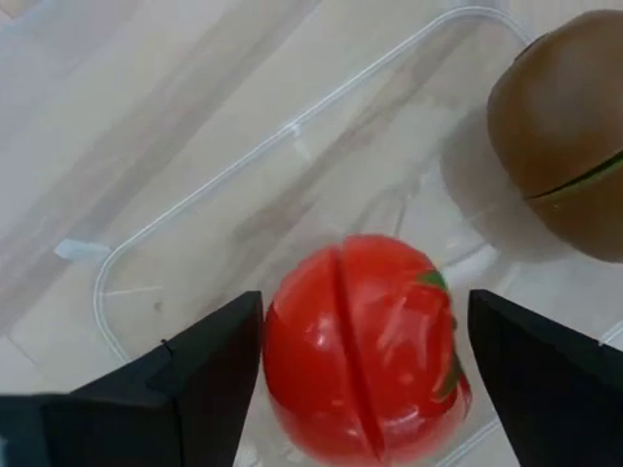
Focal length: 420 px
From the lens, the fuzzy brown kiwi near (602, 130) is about 9.4cm away.
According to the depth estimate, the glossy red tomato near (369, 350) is 8.3cm from the camera.
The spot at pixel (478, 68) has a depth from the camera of 14.0cm.
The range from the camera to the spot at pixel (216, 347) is 7.4cm.
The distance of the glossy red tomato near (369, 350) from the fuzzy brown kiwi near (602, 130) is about 7.5cm.
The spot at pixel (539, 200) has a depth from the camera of 10.9cm.
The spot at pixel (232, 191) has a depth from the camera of 13.9cm.
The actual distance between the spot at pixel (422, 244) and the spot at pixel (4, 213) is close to 13.8cm.
